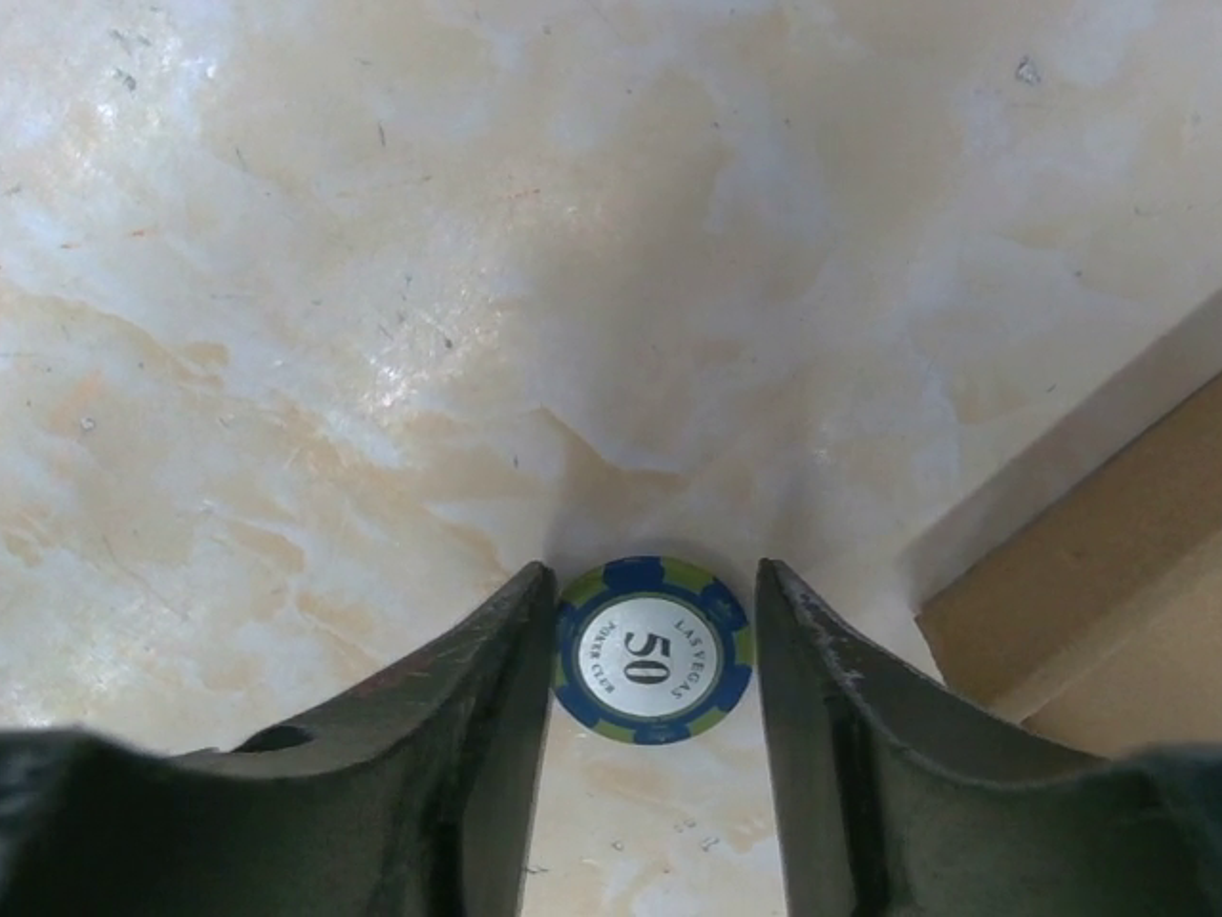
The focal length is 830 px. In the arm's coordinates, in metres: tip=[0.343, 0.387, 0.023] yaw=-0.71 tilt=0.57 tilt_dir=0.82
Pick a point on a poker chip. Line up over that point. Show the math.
Poker chip: pixel (652, 654)
Spot straight below the gripper: (656, 577)
Error right in the picture: about -0.001 m
Error up in the picture: about -0.014 m
Picture right, in the arm's axes = (cos(yaw), sin(yaw)) = (cos(-0.71), sin(-0.71)) = (0.758, -0.652)
Picture up, in the arm's axes = (-sin(yaw), cos(yaw)) = (0.652, 0.758)
Move = error right * picture right + error up * picture up = -0.001 * (0.758, -0.652) + (-0.014) * (0.652, 0.758) = (-0.010, -0.010) m
Goal = tip + move = (0.343, 0.387) + (-0.010, -0.010) = (0.333, 0.377) m
Length of the move = sqrt((-0.010)^2 + (-0.010)^2) = 0.014 m
Lined up already (within 0.02 m)? 0.014 < 0.02, so yes
